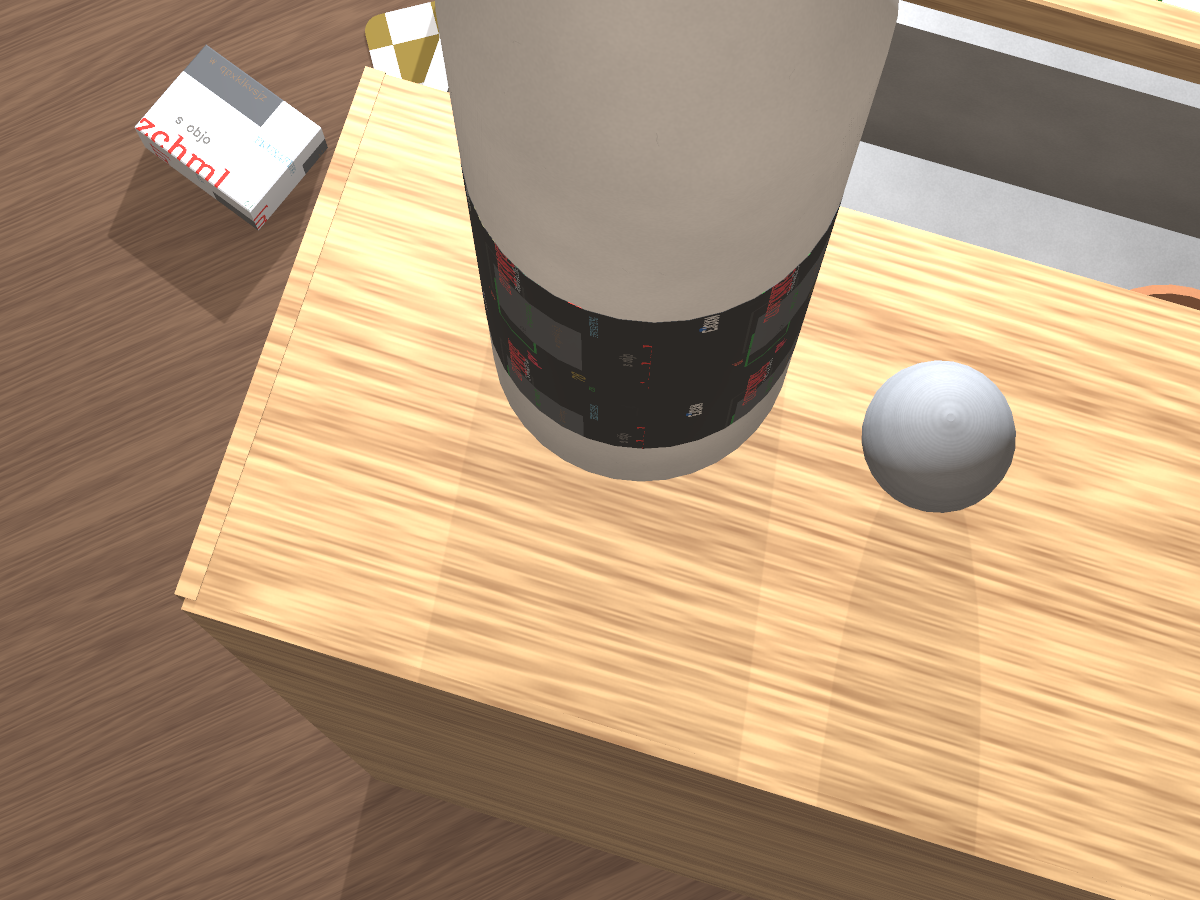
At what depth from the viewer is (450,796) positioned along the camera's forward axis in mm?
1079

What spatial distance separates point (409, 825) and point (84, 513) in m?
0.250

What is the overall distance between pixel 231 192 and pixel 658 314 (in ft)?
2.514

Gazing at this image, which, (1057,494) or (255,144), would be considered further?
(255,144)

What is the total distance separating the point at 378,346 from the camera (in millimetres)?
625

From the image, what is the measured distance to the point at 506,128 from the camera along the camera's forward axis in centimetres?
39.1

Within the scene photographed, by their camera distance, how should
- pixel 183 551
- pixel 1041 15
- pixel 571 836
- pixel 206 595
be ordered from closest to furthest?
1. pixel 206 595
2. pixel 1041 15
3. pixel 571 836
4. pixel 183 551

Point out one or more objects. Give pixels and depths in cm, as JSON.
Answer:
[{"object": "ball", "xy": [938, 436], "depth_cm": 57.5}]

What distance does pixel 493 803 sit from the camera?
3.366ft

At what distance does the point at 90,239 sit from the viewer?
1.211m

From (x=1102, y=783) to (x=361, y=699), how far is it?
24.7 cm

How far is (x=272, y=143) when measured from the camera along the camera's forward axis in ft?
3.910

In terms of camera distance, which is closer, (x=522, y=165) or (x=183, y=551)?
(x=522, y=165)

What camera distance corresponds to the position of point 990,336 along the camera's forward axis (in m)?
0.626

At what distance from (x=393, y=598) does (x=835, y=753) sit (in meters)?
0.133

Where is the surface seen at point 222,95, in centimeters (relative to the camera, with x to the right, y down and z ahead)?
(-21.3, -20.0, 119.9)

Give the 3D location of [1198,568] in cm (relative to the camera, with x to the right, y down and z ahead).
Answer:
(17.2, 3.4, 60.9)

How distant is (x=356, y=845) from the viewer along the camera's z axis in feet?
3.707
